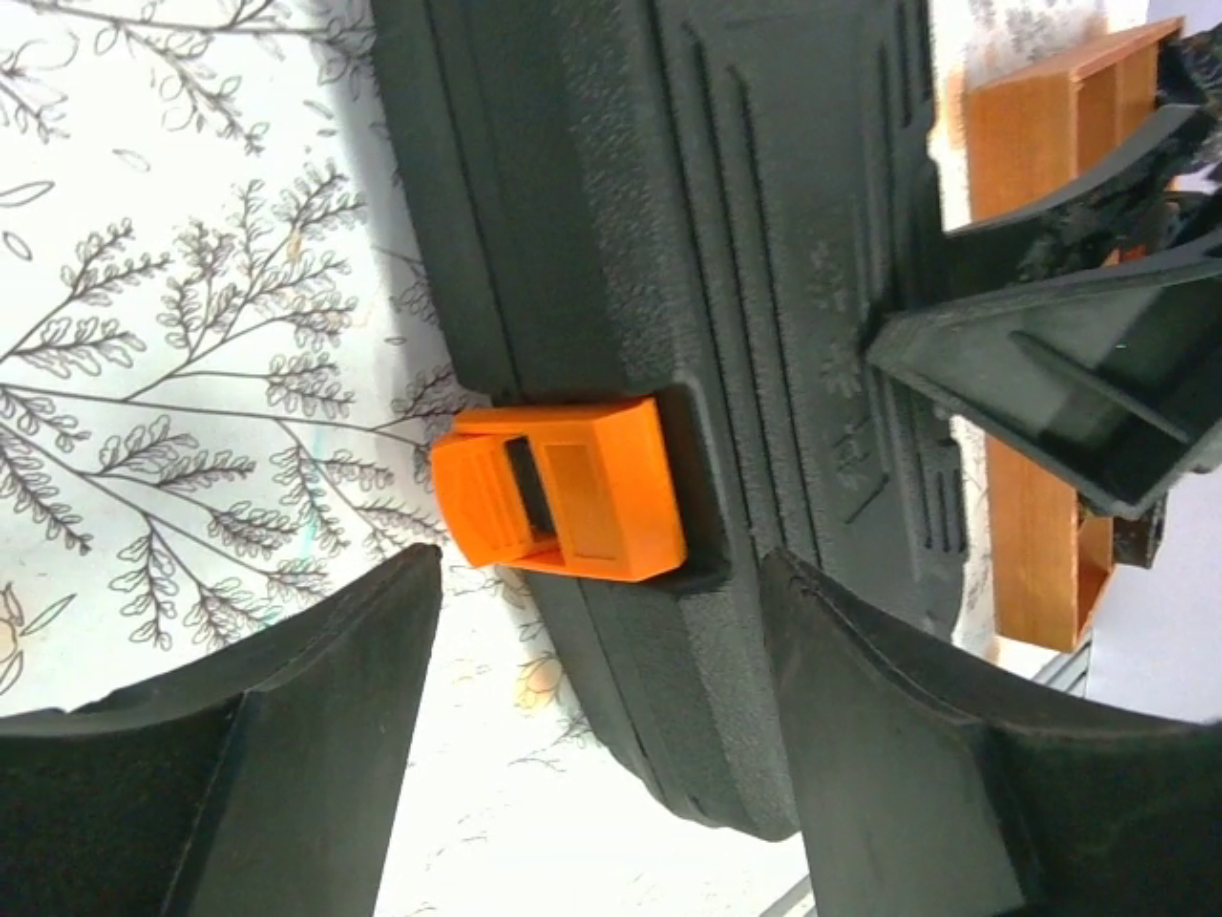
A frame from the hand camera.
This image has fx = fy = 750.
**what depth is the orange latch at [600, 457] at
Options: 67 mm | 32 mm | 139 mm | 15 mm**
139 mm

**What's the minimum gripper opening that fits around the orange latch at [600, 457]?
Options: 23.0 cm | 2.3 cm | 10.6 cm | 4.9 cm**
4.9 cm

